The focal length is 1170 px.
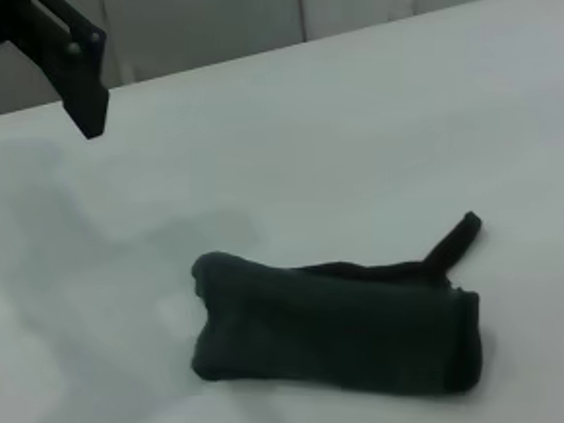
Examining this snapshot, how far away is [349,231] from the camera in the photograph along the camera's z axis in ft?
1.923

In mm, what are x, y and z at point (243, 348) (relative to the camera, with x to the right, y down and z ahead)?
(-16, 58, 494)

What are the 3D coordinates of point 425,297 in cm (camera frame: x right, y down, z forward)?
(5.9, 3.6, 48.4)

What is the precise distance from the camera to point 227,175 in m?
0.645

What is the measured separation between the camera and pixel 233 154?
2.183 ft

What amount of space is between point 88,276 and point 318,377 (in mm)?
148

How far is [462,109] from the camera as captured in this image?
681 millimetres

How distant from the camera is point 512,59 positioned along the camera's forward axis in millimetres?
728

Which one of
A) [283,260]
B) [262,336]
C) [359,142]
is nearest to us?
[262,336]

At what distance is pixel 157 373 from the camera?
0.508m

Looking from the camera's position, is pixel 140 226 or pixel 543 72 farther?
pixel 543 72

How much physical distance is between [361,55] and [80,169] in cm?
20.1

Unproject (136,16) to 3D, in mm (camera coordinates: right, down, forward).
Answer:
(-252, -338, 2039)

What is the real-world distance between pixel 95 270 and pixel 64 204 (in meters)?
0.071

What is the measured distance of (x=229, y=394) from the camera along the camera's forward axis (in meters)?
0.490

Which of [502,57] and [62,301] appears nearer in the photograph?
[62,301]

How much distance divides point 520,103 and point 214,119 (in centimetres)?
17.8

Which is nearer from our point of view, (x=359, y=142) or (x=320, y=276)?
(x=320, y=276)

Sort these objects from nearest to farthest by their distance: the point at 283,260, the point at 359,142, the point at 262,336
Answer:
1. the point at 262,336
2. the point at 283,260
3. the point at 359,142

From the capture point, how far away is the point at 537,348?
1.628 ft

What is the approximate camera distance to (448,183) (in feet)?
2.019

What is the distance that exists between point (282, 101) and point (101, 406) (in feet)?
0.901

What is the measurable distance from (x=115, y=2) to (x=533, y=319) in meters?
1.608
